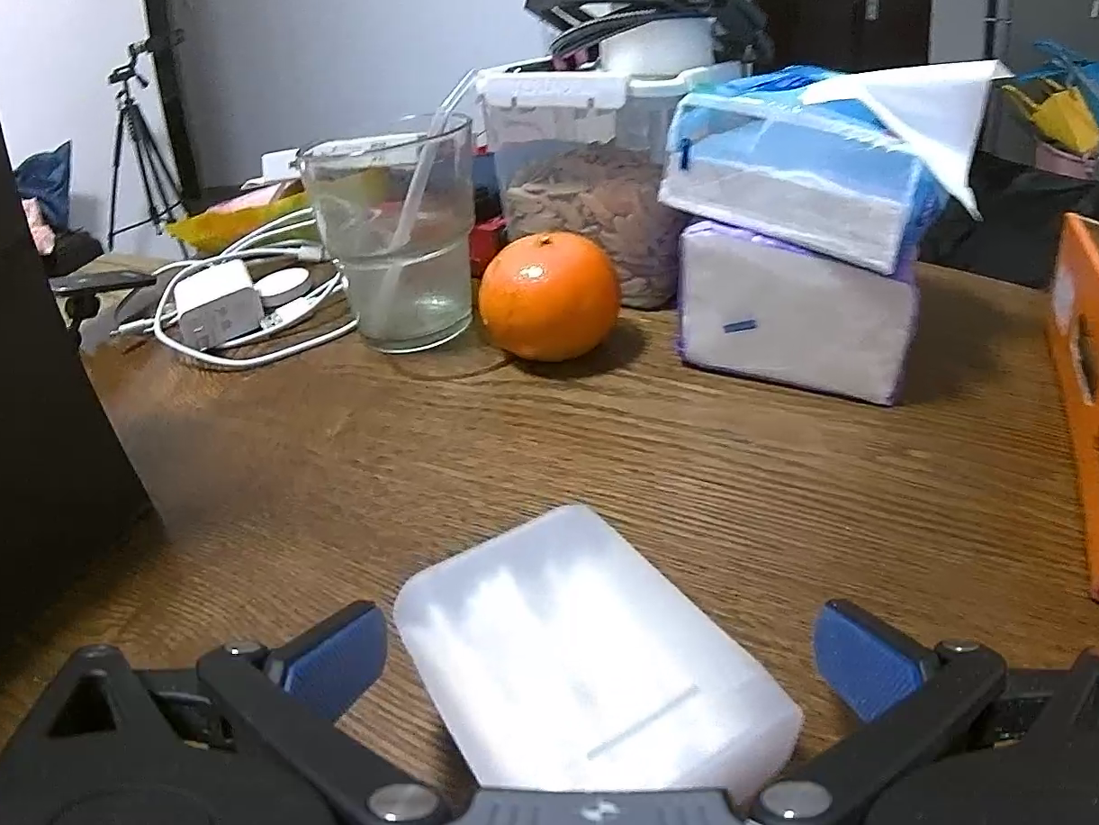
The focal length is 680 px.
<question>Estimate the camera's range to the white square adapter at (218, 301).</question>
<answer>Approximately 334 millimeters</answer>
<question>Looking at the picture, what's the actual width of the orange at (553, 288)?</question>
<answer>Approximately 63 millimeters</answer>
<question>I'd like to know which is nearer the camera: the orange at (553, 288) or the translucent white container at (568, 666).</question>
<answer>The translucent white container</answer>
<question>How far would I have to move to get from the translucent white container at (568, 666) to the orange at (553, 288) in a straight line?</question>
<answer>Approximately 185 millimeters</answer>
